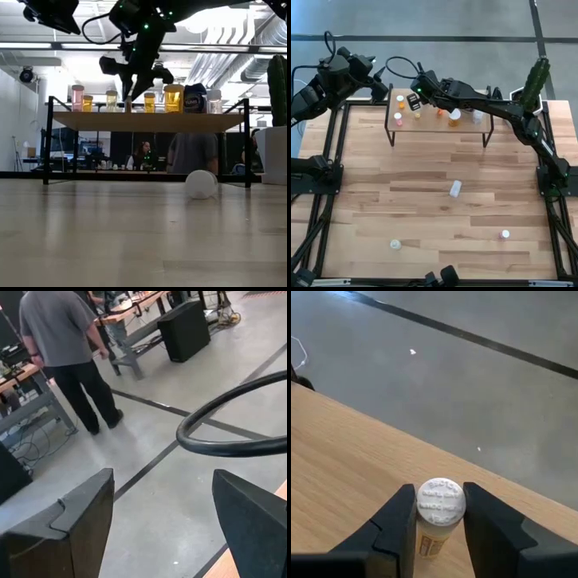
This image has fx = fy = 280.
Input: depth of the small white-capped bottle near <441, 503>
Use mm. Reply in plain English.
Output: The camera is 95 mm from the small white-capped bottle near <441, 503>.
